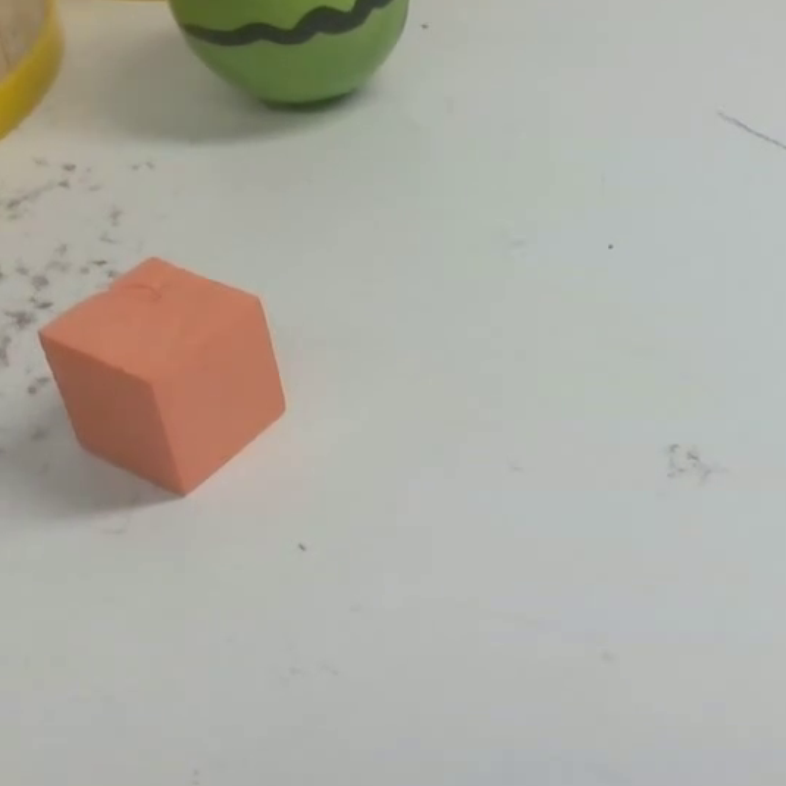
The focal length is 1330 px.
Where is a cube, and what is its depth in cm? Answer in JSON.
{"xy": [159, 348], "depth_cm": 29.1}
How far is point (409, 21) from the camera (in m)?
0.48
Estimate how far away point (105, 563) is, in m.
0.29
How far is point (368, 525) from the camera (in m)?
0.30
